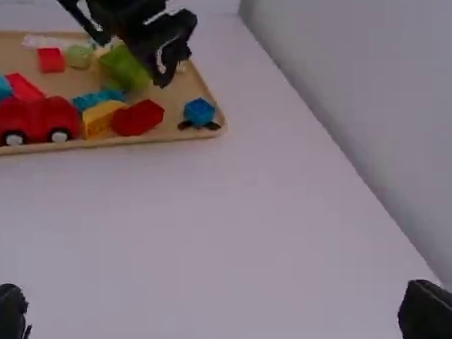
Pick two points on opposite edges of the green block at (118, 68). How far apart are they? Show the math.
Real span ≈ 6.7 cm
Edge pixels: (106, 54), (137, 91)
Span in pixels = √((137 − 106)² + (91 − 54)²) = 48 px
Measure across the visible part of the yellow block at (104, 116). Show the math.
Real span ≈ 4.0 cm
Edge pixels: (103, 102), (107, 134)
Span in pixels = √((107 − 103)² + (134 − 102)²) = 32 px
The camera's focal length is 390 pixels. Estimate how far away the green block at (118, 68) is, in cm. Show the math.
Depth = focal length × real span ÷ span in pixels = 390 × 6.7 ÷ 48 = 54.4 cm
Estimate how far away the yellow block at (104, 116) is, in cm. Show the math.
Depth = focal length × real span ÷ span in pixels = 390 × 4.0 ÷ 32 = 48.8 cm
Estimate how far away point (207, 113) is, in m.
0.532
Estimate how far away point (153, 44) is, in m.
0.319
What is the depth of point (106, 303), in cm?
34.5
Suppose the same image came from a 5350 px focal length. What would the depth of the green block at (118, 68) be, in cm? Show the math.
Depth = focal length × real span ÷ span in pixels = 5350 × 6.7 ÷ 48 = 746.8 cm
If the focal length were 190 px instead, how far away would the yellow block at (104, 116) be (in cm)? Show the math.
Depth = focal length × real span ÷ span in pixels = 190 × 4.0 ÷ 32 = 23.8 cm
